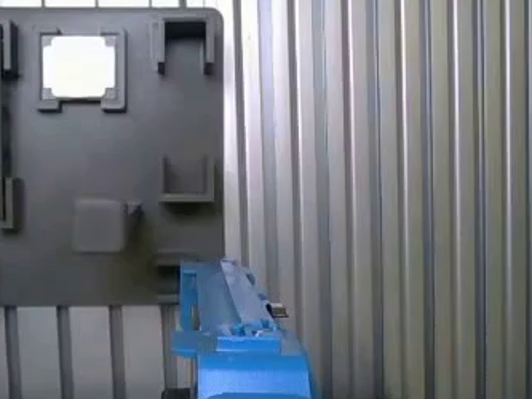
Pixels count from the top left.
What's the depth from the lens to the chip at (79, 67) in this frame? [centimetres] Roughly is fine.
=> 44 centimetres
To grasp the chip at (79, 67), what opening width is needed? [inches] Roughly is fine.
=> 2 inches
